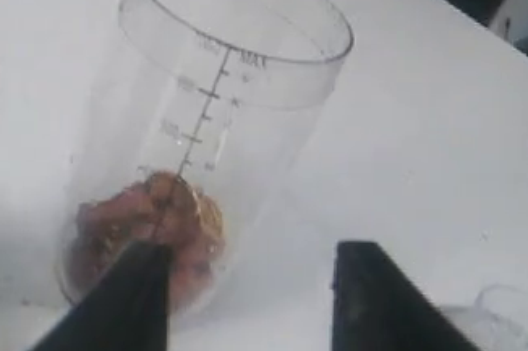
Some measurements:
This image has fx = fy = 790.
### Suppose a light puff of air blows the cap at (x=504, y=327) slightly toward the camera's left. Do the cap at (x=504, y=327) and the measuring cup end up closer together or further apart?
closer together

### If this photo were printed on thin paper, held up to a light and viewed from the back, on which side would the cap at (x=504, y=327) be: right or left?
left

